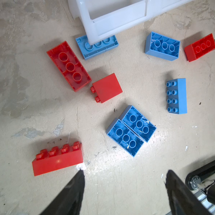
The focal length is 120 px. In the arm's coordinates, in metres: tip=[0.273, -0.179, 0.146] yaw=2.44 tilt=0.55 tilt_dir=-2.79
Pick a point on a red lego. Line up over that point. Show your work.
Red lego: pixel (57, 160)
Going straight down, the gripper lands at: (102, 136)
Gap right in the picture ≈ -0.066 m
Gap up in the picture ≈ -0.021 m
Picture right, in the arm's axes = (cos(yaw), sin(yaw)) = (cos(2.44), sin(2.44)) = (-0.764, 0.645)
Picture up, in the arm's axes = (-sin(yaw), cos(yaw)) = (-0.645, -0.764)
Move = gap right · picture right + gap up · picture up = -0.066 · (-0.764, 0.645) + (-0.021) · (-0.645, -0.764) = (0.064, -0.027) m
Target = tip + move = (0.273, -0.179) + (0.064, -0.027) = (0.337, -0.206) m
Distance to move = √(0.064² + (-0.027)²) = 0.069 m
Lined up before moving (within 0.02 m)? 0.069 ≥ 0.02, so no
